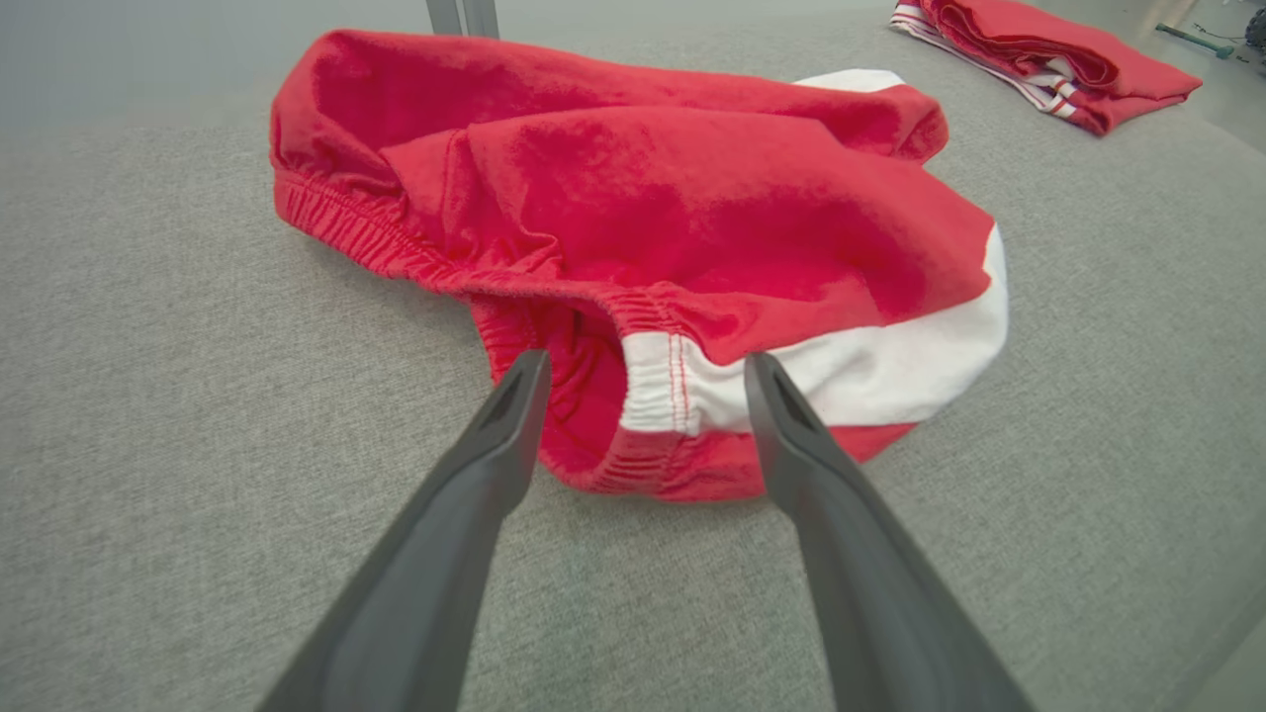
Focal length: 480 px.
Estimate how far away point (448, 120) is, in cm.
16.1
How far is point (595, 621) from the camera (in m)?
0.13
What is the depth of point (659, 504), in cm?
14.6
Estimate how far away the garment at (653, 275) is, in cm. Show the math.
Physical size ≈ 21.3 cm
Opposite edges: (339, 249), (1005, 305)
Size in pixels = √((1005 - 339)² + (305 - 249)²) = 668 px
Depth = focal length × physical size / size in pixels = 480 × 21.3 / 668 = 15.3 cm
